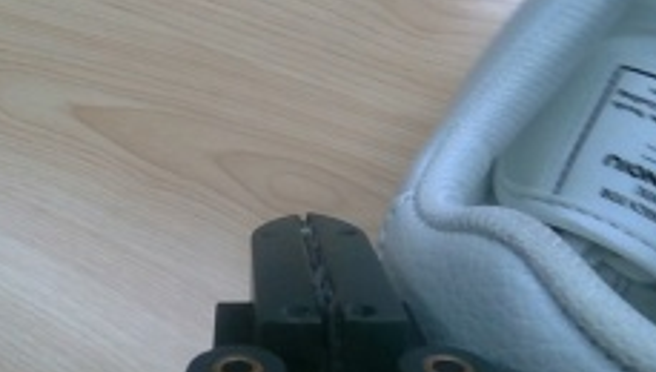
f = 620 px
- i need the depth for the surface at (562, 50)
Answer in centimeters. Just the number.
= 15.9
- Which one is farther, camera-wise: the surface at (64, 319) or the surface at (273, 124)?
= surface at (273, 124)
- I need to know which of the surface at (127, 18) and the surface at (78, 153) is farther from the camera.
= surface at (127, 18)
- What's the depth of the surface at (562, 307) in this frame (centimeters)? Just the number.
= 9.1
- Give me the depth of the surface at (32, 196). Answer in centimeters. Just the number.
= 19.4
- how far is it the surface at (32, 196) to the surface at (562, 307)
Answer in centimeters. Just the number.
= 16.6
